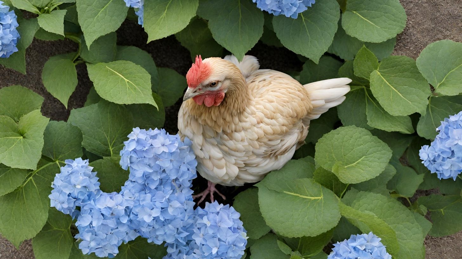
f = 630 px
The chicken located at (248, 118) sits 1.131 m from the camera.
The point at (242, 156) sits 1.152 m from the camera.
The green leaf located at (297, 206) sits 1.167 m from the camera.
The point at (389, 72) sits 1.255 m from the camera.
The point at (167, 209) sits 1.096 m from the camera.
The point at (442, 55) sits 1.235 m from the camera.
